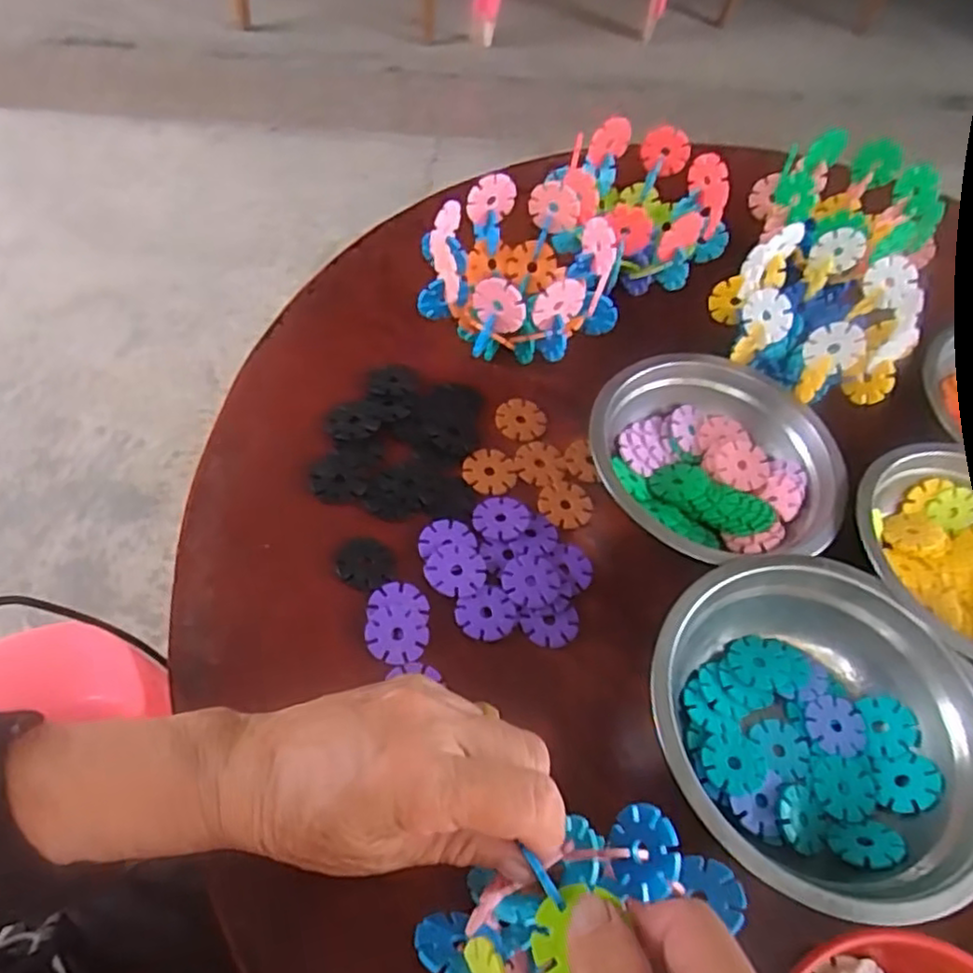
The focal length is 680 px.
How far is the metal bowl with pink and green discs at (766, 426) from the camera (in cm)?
39.7
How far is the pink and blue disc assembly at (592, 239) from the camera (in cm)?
44.4
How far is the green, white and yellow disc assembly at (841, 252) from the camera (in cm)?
45.5
